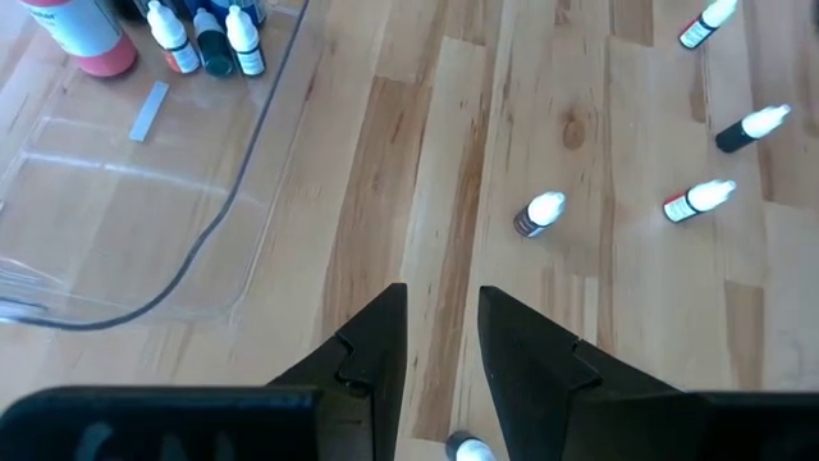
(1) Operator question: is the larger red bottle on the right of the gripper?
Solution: no
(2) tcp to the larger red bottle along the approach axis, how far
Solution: Estimated 0.158 m.
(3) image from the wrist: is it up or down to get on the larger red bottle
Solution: Needs to go up.
